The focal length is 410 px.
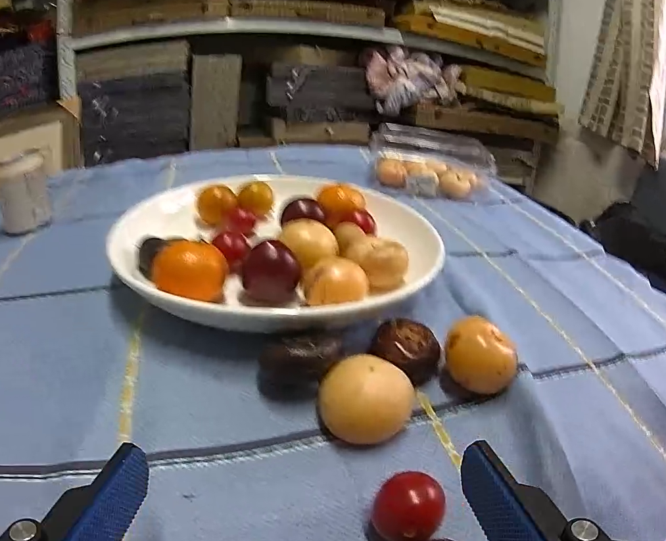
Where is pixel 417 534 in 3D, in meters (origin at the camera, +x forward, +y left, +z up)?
(0.123, -0.033, -0.095)

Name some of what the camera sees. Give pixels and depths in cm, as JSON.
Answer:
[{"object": "can", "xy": [20, 200], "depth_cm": 34.9}, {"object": "pale yellow round fruit", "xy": [366, 399], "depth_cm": 17.4}, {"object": "orange-yellow fruit", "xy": [480, 353], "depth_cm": 20.5}, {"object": "small red tomato", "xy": [407, 508], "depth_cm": 12.7}, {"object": "tangerine", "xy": [189, 268], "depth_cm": 23.0}, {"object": "white plate", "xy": [409, 227], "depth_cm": 35.9}]

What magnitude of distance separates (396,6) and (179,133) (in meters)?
0.976

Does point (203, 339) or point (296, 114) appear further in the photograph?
point (296, 114)

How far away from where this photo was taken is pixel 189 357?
0.223m

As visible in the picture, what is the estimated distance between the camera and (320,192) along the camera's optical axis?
0.368 m

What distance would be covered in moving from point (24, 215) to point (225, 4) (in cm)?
111.8

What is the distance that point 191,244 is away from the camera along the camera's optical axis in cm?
23.9

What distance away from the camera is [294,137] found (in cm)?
139.3

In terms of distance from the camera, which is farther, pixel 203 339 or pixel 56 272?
pixel 56 272

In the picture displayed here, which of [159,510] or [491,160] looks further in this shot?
[491,160]

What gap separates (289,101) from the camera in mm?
1345

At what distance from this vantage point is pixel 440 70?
1410 millimetres

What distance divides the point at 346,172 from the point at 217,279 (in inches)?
15.48

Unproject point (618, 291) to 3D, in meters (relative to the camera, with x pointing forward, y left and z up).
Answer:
(0.361, -0.312, -0.009)

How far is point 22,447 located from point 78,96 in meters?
1.367

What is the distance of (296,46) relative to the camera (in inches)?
50.73

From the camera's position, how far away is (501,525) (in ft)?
0.254
